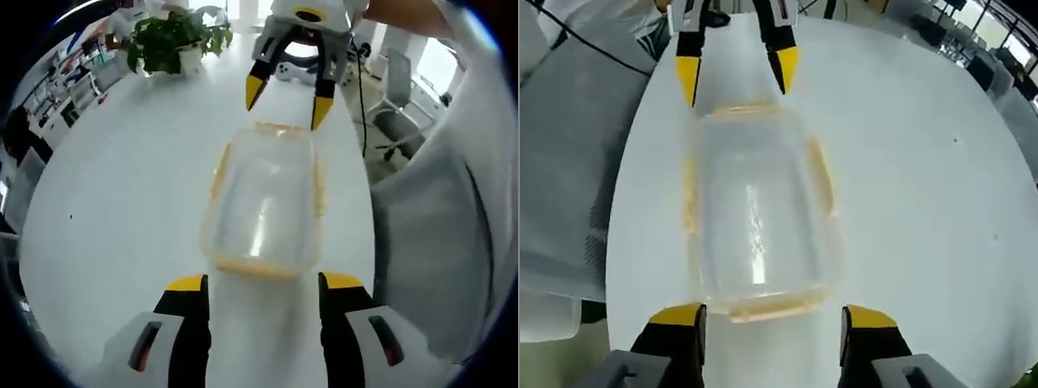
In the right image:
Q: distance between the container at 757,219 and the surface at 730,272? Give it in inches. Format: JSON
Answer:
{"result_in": 2.4}
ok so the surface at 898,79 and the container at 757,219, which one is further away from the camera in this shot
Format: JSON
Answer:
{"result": "surface at 898,79"}
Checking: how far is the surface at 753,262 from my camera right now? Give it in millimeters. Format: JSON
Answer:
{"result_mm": 211}
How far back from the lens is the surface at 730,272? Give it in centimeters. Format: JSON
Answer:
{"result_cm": 20.4}
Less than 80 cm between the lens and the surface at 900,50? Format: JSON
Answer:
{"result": true}
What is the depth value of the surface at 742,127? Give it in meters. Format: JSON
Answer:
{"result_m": 0.281}
